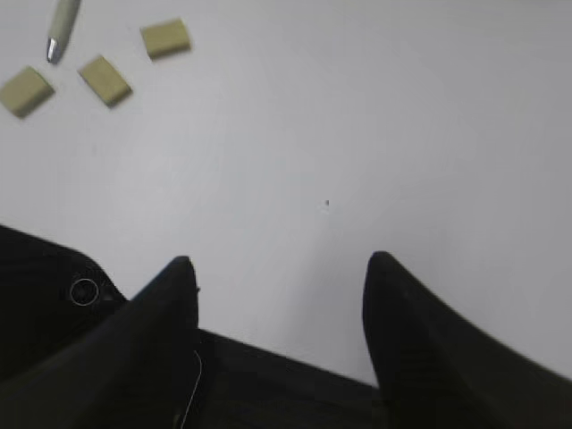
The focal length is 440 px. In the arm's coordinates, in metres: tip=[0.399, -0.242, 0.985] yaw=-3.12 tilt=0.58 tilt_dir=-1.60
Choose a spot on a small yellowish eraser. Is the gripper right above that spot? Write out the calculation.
Small yellowish eraser: at (27, 89)
Where the gripper would land: (268, 275)
Error right in the image ≈ -0.165 m
Error up in the image ≈ 0.127 m
Image right, in the arm's axes = (cos(yaw), sin(yaw)) = (cos(-3.12), sin(-3.12)) = (-1.000, -0.022)
Image up, in the arm's axes = (-sin(yaw), cos(yaw)) = (0.022, -1.000)
Move = error right × image right + error up × image up = -0.165 × (-1.000, -0.022) + 0.127 × (0.022, -1.000) = (0.168, -0.123) m
New position = tip + move = (0.399, -0.242) + (0.168, -0.123) = (0.567, -0.365) m
Distance to move = √(0.168² + (-0.123)²) = 0.208 m
Lined up (within 0.02 m)? 0.208 ≥ 0.02, so no
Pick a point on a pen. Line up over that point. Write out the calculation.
Pen: at (56, 45)
Where the gripper would land: (268, 275)
Error right in the image ≈ -0.150 m
Error up in the image ≈ 0.162 m
Image right, in the arm's axes = (cos(yaw), sin(yaw)) = (cos(-3.12), sin(-3.12)) = (-1.000, -0.022)
Image up, in the arm's axes = (-sin(yaw), cos(yaw)) = (0.022, -1.000)
Move = error right × image right + error up × image up = -0.150 × (-1.000, -0.022) + 0.162 × (0.022, -1.000) = (0.154, -0.159) m
New position = tip + move = (0.399, -0.242) + (0.154, -0.159) = (0.553, -0.401) m
Distance to move = √(0.154² + (-0.159)²) = 0.221 m
Lined up to begin with (within 0.02 m)? 0.221 ≥ 0.02, so no
